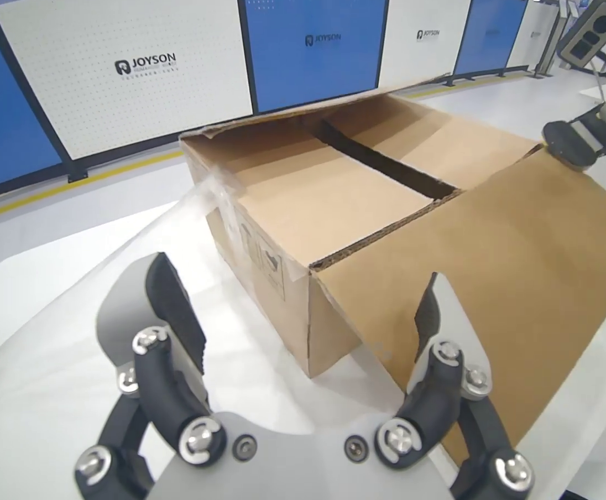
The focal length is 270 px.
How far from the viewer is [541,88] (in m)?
3.608

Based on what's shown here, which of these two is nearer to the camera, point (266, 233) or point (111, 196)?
point (266, 233)

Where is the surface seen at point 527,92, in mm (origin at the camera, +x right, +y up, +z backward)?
(3006, 2124, -3412)

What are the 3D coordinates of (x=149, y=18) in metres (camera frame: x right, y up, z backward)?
(-0.996, 1.500, -1.655)

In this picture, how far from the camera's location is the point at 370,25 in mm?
2510

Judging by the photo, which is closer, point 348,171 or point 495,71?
point 348,171

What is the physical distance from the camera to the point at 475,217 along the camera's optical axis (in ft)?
0.570

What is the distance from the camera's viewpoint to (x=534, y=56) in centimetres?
399.3

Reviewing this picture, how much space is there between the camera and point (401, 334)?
0.127m

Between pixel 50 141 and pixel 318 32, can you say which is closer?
pixel 50 141

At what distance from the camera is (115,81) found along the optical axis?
1735 mm

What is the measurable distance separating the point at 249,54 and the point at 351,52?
3.486 ft

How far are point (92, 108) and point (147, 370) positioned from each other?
94.16 inches

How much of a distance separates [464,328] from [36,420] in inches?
14.56

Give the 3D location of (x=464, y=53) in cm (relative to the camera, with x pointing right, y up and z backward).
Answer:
(202.8, 247.4, -326.4)

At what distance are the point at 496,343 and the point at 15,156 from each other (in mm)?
2597

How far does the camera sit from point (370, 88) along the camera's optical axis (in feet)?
9.694

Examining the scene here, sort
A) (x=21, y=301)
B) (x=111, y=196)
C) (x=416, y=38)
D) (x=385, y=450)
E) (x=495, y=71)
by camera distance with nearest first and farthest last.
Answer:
1. (x=385, y=450)
2. (x=21, y=301)
3. (x=111, y=196)
4. (x=416, y=38)
5. (x=495, y=71)

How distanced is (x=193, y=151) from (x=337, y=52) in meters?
2.866

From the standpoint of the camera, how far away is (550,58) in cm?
395.9

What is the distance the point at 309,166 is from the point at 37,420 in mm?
355

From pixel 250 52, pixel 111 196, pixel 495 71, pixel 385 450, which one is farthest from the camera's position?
pixel 495 71

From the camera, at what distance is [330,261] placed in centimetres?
14.7
